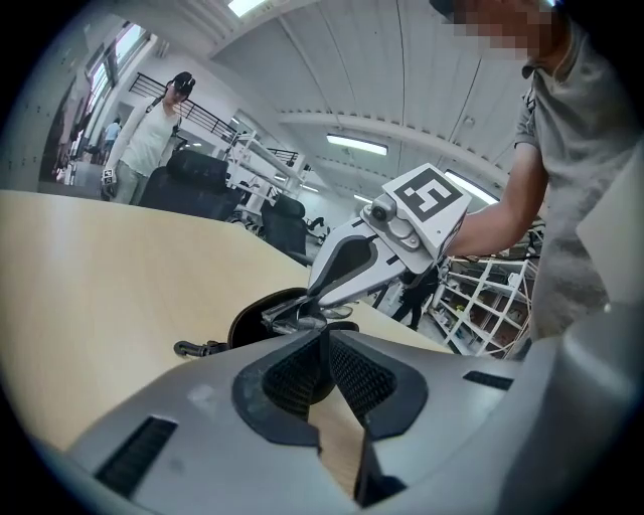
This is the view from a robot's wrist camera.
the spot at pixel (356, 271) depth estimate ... 159mm
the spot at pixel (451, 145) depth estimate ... 1526mm
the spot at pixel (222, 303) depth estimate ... 212mm
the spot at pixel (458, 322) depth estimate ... 2349mm
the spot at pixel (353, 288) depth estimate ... 154mm
